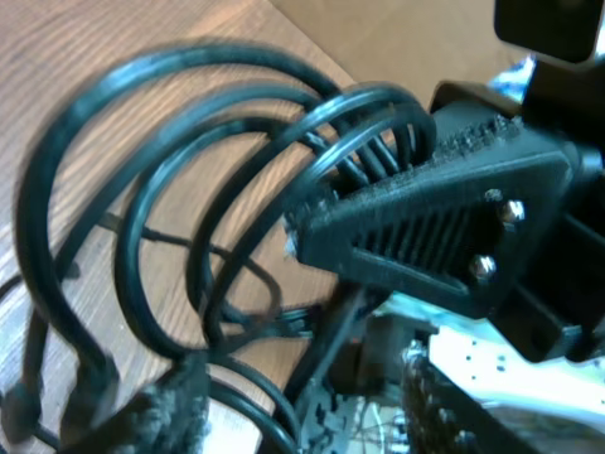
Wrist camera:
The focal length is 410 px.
depth from camera for the surface at (388, 256)
(Unit: inches) A rough figure will do. Return JSON. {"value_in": 5}
the depth at the surface at (455, 250) (inches)? A rough figure will do. Return JSON. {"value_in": 5}
Measure the straight-line distance from the surface at (497, 428) to the surface at (193, 429). (Unit: inches) A rough figure will do. Return JSON. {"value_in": 2}
Can you tell me whether the surface at (497, 428) or the surface at (193, 429) is closer to the camera? Return JSON. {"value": "surface at (497, 428)"}
does the camera sit more than 20 inches from the surface at (53, 423)
Return JSON. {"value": false}
distance camera the surface at (357, 226)
(Unit: inches) A rough figure will do. Return JSON. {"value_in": 4}
